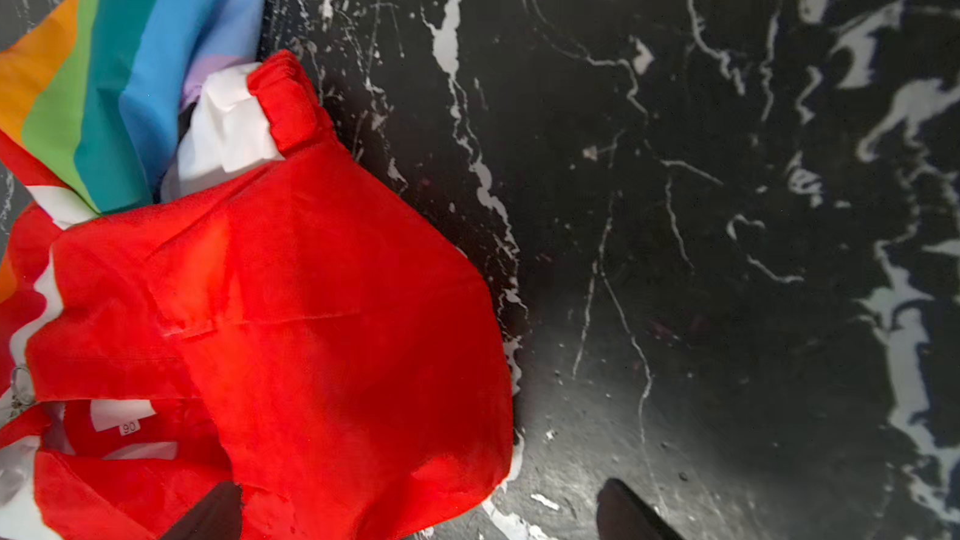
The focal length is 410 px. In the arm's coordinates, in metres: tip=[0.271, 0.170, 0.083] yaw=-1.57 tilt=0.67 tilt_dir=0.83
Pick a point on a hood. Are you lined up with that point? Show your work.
Hood: at (296, 308)
Spot straight below the gripper: (505, 418)
Error right in the image ≈ -0.053 m
Error up in the image ≈ 0.037 m
Image right, in the arm's axes = (cos(yaw), sin(yaw)) = (cos(-1.57), sin(-1.57)) = (0.001, -1.000)
Image up, in the arm's axes = (-sin(yaw), cos(yaw)) = (1.000, 0.001)
Move = error right · image right + error up · image up = -0.053 · (0.001, -1.000) + 0.037 · (1.000, 0.001) = (0.037, 0.053) m
Target = tip + move = (0.271, 0.170) + (0.037, 0.053) = (0.308, 0.223) m
Length of the move = √(0.037² + 0.053²) = 0.065 m
Lined up (within 0.02 m)? 0.065 ≥ 0.02, so no
